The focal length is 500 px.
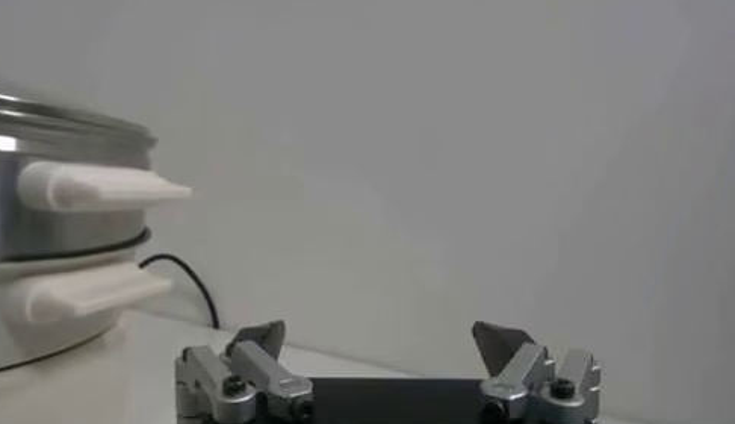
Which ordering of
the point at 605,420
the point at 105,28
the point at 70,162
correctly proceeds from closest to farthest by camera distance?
the point at 70,162 < the point at 605,420 < the point at 105,28

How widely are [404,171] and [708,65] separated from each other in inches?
12.11

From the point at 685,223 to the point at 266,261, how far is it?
0.448m

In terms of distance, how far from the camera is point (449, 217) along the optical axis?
0.540 metres

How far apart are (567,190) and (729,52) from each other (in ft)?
0.623

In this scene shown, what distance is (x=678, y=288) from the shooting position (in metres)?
0.488

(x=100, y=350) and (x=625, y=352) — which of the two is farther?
(x=625, y=352)

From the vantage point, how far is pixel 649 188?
0.490m

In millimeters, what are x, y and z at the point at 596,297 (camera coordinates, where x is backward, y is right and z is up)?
(-507, 233, -87)

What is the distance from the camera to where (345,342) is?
0.577 meters

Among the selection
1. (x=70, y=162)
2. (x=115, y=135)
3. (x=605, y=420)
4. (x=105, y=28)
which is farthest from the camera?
(x=105, y=28)

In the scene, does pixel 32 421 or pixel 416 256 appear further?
pixel 416 256

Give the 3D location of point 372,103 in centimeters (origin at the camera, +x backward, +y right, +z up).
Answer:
(-55.7, 0.6, 12.1)

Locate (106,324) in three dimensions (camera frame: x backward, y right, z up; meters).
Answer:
(-0.311, -0.167, -0.072)

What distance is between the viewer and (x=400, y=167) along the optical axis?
55.2cm

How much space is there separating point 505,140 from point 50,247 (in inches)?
16.60

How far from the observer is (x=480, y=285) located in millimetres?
536

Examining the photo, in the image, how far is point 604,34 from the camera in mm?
493

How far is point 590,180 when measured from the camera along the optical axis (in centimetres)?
50.3

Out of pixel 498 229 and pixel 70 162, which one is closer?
pixel 70 162

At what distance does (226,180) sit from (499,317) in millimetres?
357

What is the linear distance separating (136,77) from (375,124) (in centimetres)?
32.5

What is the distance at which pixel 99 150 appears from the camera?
271 millimetres
